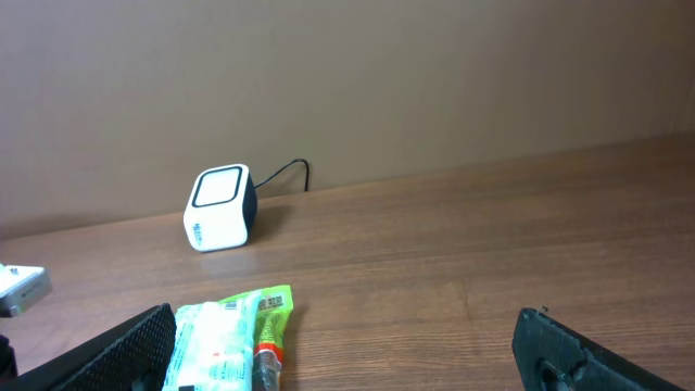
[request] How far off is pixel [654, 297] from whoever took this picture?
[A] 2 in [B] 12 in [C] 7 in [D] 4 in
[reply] B
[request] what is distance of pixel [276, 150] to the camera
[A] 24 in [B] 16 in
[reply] A
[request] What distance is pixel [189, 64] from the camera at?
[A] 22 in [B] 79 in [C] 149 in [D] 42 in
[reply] A
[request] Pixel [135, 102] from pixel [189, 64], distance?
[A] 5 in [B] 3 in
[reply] A
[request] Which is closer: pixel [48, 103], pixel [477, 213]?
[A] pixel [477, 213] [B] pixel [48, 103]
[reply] A
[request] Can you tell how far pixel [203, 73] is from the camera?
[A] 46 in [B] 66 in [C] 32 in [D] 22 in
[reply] D
